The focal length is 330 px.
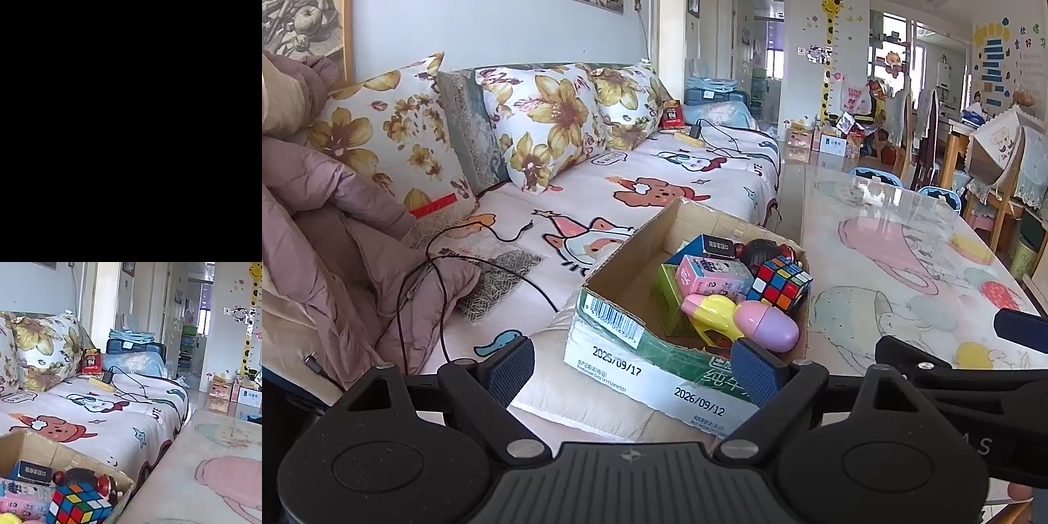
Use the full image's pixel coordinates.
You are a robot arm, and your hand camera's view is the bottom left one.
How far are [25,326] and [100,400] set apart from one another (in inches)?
18.30

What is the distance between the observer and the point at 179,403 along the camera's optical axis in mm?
1716

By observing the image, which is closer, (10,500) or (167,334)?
(10,500)

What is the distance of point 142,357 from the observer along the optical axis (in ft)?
6.72

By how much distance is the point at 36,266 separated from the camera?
175.9cm

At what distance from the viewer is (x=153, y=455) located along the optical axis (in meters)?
1.20

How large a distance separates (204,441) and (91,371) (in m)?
1.23

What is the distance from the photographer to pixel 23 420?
1045 mm

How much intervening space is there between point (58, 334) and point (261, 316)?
10.499 feet

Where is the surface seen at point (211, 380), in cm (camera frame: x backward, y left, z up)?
(-420.5, -102.8, 19.0)

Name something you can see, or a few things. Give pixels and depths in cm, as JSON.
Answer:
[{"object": "pastel teacup cloth", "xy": [254, 498], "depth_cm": 55.1}, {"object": "multicolour puzzle cube", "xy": [80, 512], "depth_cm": 31.9}]

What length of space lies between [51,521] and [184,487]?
0.28 m

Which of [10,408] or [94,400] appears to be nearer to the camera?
[10,408]

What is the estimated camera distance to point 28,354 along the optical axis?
1.38 metres

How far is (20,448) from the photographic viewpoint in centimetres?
51.3

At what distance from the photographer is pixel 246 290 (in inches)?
155.29

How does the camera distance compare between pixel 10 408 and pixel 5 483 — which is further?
pixel 10 408

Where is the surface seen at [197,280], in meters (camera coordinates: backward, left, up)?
(-4.721, -1.007, 1.714)
